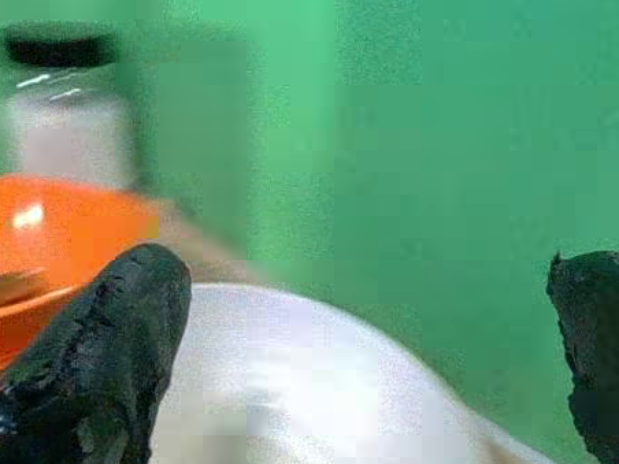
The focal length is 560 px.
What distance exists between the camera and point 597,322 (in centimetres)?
8.0

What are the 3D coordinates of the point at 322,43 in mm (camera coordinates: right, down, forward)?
(8, -111, 325)

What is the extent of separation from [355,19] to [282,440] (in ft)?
0.729

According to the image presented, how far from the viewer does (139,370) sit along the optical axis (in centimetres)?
7.6

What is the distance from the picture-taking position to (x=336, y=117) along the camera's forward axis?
1.082 ft

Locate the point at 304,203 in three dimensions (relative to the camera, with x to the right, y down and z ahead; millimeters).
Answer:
(-3, -19, 369)

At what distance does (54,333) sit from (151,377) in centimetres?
1.6

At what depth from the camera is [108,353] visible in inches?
2.72

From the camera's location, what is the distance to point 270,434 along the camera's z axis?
0.267m

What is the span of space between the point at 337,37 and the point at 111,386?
11.12 inches

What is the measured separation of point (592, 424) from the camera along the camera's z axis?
0.280 ft

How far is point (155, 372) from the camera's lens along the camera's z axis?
8.1 cm

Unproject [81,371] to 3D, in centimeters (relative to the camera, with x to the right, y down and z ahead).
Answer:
(-2.6, 1.6, 6.5)

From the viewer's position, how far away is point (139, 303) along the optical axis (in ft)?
0.253

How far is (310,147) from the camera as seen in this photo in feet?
1.154

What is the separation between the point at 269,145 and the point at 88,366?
1.065 ft
